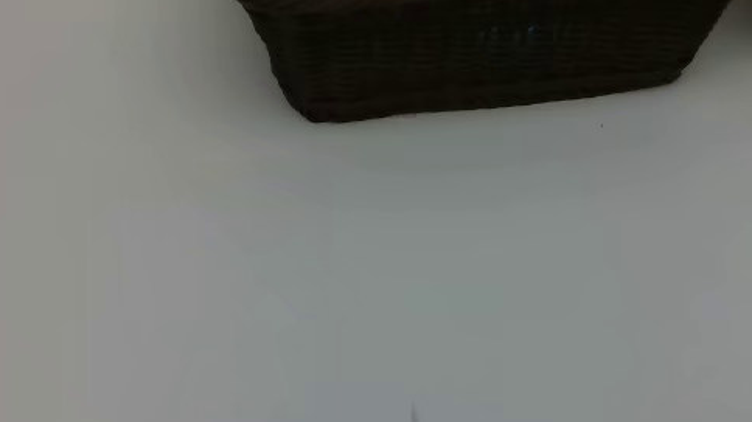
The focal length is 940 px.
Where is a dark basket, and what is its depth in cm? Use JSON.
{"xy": [490, 31], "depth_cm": 46.5}
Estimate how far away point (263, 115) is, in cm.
53.8
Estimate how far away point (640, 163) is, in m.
0.53
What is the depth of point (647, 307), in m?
0.46
